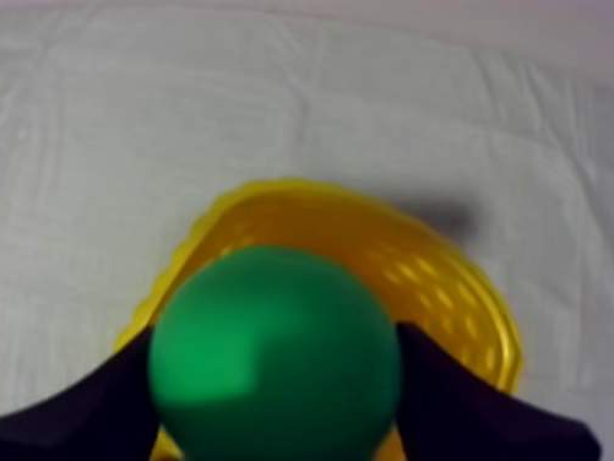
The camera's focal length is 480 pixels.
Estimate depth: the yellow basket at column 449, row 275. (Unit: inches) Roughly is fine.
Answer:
8
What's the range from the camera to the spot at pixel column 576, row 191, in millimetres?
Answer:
326
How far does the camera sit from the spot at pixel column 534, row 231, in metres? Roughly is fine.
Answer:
0.32
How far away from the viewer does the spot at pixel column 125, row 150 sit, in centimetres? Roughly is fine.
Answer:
31
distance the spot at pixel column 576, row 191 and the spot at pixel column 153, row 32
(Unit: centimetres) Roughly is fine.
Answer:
35
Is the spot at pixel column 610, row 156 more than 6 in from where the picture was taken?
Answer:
Yes
